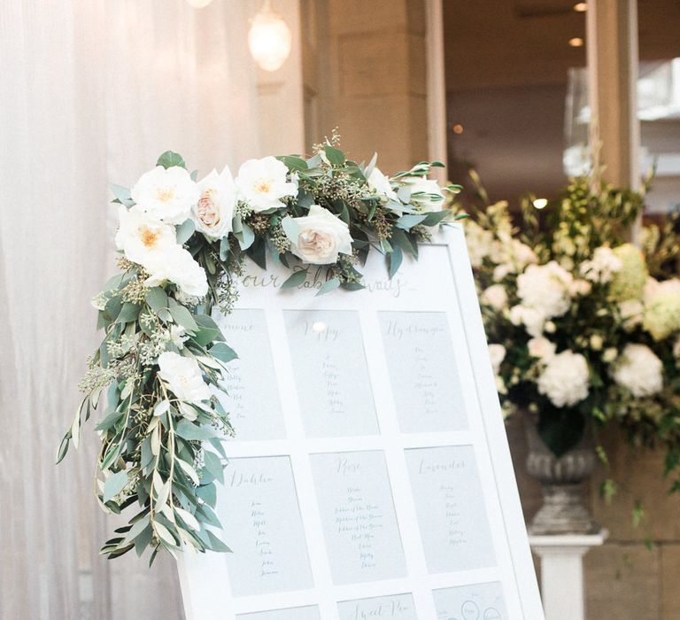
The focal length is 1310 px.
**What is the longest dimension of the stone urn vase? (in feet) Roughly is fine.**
1 ft

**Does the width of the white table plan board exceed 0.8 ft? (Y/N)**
Y

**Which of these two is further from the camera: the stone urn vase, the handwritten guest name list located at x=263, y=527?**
the stone urn vase

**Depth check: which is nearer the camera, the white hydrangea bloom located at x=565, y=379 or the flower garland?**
the flower garland

